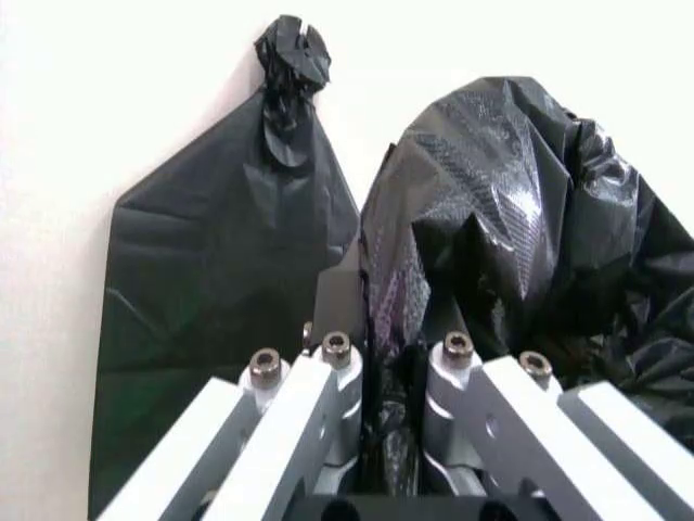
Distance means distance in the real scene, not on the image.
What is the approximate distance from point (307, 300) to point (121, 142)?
232mm

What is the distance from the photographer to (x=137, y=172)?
1.133 feet

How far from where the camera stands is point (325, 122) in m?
0.44

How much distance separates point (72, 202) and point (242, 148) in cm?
16.0

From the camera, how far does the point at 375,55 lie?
454mm

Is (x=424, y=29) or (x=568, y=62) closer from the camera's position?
(x=424, y=29)

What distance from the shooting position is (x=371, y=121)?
0.47m

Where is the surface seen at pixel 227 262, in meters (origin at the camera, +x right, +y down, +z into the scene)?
(-0.129, 0.000, 0.382)

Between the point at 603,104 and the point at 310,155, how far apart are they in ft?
2.09

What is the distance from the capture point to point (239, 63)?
0.38m

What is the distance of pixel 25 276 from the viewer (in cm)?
31.4

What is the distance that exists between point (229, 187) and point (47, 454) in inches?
10.54

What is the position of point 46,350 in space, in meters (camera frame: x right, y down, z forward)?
(-0.285, 0.063, 0.330)

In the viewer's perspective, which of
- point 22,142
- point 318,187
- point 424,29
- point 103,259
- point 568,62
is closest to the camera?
point 22,142

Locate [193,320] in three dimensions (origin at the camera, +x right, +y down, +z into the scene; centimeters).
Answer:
(-16.2, 4.7, 37.4)

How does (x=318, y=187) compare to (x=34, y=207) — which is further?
(x=318, y=187)

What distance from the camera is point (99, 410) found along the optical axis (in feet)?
1.12

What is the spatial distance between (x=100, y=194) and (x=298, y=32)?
0.758 feet

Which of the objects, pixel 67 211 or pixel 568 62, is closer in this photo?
pixel 67 211

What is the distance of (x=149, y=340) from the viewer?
355mm

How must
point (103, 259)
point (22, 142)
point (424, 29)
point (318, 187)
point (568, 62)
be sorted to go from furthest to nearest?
point (568, 62), point (424, 29), point (318, 187), point (103, 259), point (22, 142)

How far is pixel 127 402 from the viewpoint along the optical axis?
35.2 cm

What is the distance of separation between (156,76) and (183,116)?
0.04 m
